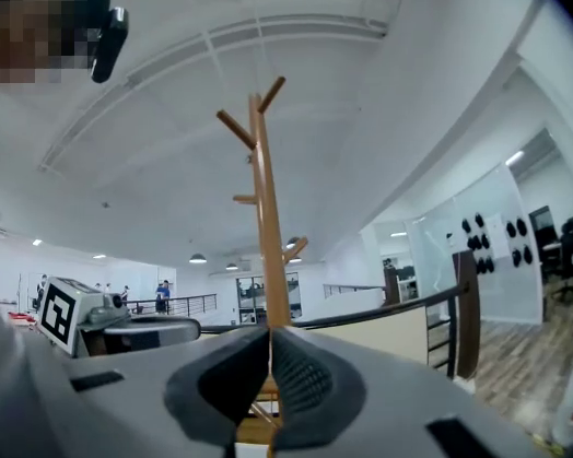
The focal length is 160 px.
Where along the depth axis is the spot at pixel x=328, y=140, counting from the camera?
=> Approx. 2872 millimetres
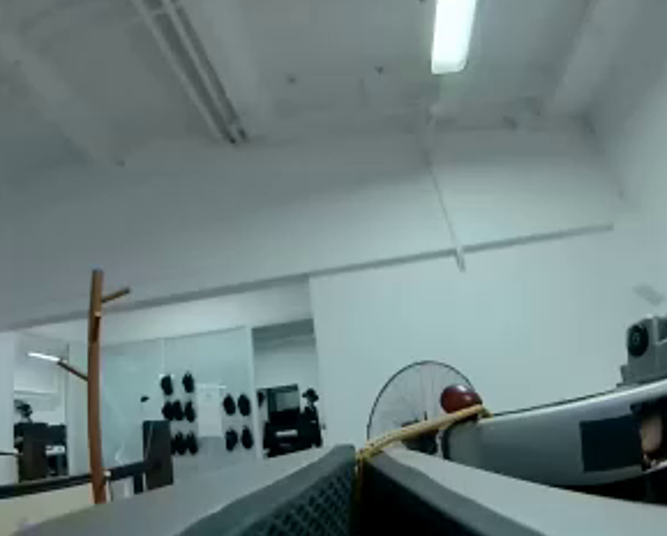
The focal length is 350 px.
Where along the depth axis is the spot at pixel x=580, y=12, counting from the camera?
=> Approx. 1733 millimetres
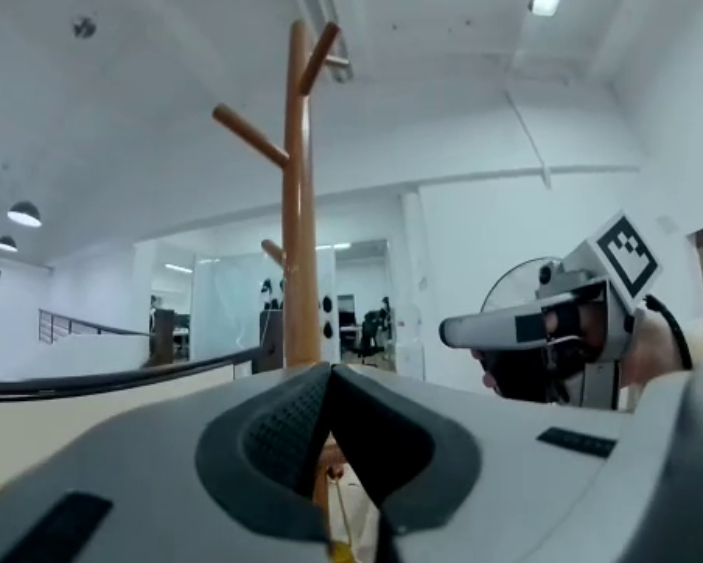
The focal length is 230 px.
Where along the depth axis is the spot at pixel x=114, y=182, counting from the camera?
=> Approx. 2414 millimetres
